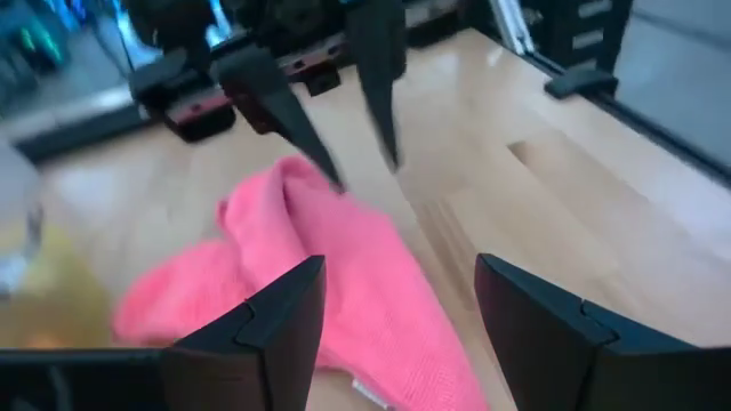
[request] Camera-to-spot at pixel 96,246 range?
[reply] Roughly 32.6 centimetres from the viewpoint.
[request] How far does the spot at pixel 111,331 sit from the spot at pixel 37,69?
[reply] Around 489.1 centimetres.
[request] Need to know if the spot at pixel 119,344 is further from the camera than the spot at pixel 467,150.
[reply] No.
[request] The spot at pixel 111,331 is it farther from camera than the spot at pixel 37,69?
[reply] No.
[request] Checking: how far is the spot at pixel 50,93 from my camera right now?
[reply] About 326.9 centimetres.
